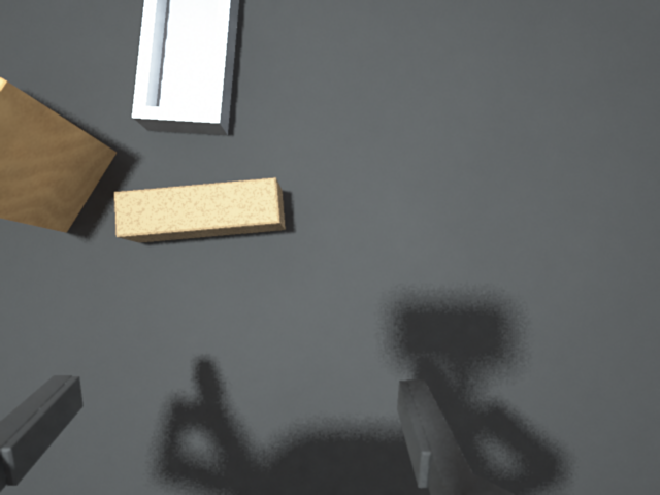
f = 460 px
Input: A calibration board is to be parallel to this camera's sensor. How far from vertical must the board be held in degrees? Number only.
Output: 85
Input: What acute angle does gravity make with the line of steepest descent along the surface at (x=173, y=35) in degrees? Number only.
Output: 90
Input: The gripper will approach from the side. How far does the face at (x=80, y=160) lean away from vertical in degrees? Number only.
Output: 0
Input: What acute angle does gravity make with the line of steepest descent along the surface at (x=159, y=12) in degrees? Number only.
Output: 2
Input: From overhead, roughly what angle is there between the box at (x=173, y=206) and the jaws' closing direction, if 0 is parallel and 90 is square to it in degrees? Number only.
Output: 6
